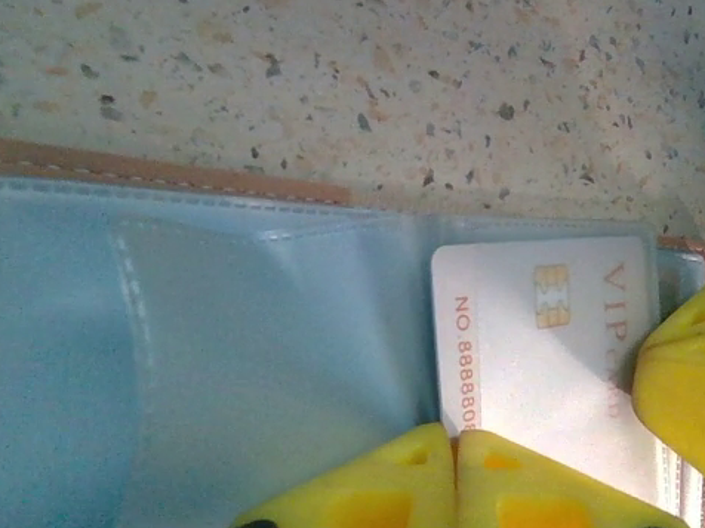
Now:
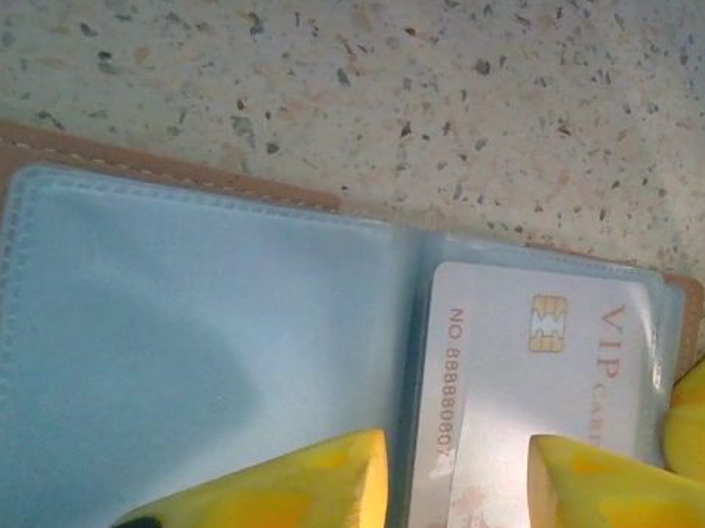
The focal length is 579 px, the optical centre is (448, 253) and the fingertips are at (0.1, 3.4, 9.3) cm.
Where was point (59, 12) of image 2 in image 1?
[58, 51]
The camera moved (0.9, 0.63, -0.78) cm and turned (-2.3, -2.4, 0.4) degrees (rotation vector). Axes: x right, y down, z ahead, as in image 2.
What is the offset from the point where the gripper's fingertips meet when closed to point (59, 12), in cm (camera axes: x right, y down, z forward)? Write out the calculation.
Same point in image 1: (58, 51)
Lens distortion: small
Corrected for the turn = (58, 51) rotated by (2.3, 2.4, -0.4) degrees = (86, 33)
Parallax in x = 86 - 59 = 27 px
Pixels from centre = 86 - 448 = -362 px
Depth = (focal length × move right - pixels from centre × move ahead) / parallax = (579 × 0.9 - (-362) × (-0.78)) / 27 = (521.1 - 282.36) / 27 = 238.74 / 27 = 8.8 cm
Right of the camera = (x - centre x) × depth / focal length = (59 - 448) × 8.8 / 579 = -5.9 cm
Down from the camera = (y - centre y) × depth / focal length = (12 - 253) × 8.8 / 579 = -3.7 cm
Offset = (right, down, depth) - fingertips = (-5.9, -3.7, 8.8) - (0.1, 3.4, 9.3) = (-6.0, -7.1, -0.5) cm
Between the fingers? no
